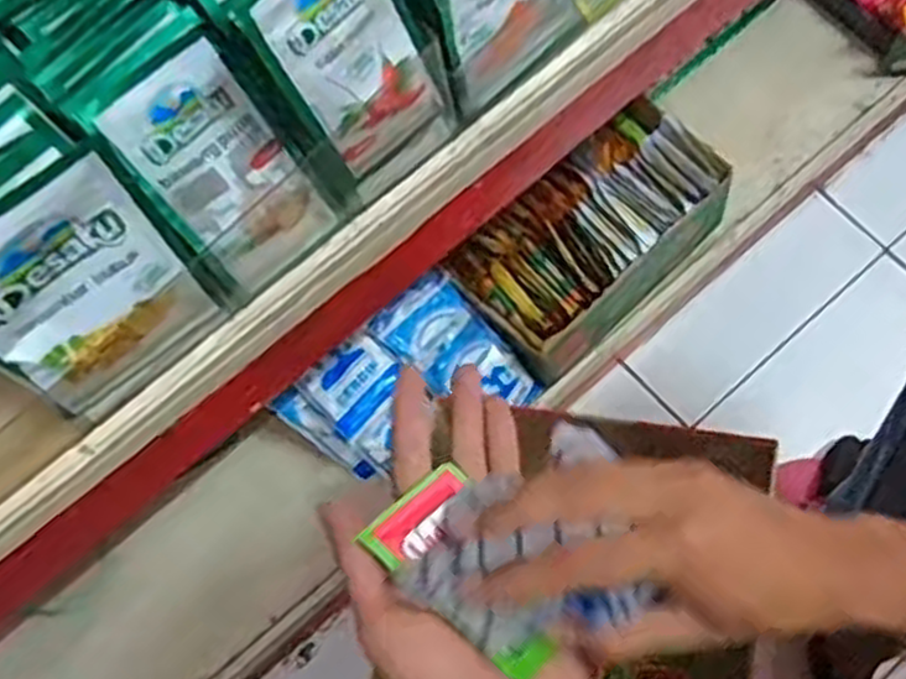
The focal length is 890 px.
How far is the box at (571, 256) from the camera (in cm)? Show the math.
Opposite edges: (495, 327), (706, 144)
Real span ≈ 25.7 cm
Apparent span = √((706 − 495)² + (327 − 144)²) = 279 px
Distance from the camera = focal length × real span ÷ apparent span = 890 × 25.7 ÷ 279 = 82.0 cm
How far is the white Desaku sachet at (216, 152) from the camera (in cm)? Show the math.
Opposite edges: (142, 76), (293, 264)
Real span ≈ 10.5 cm
Apparent span = √((293 − 142)² + (264 − 76)²) = 241 px
Distance from the camera = focal length × real span ÷ apparent span = 890 × 10.5 ÷ 241 = 38.8 cm
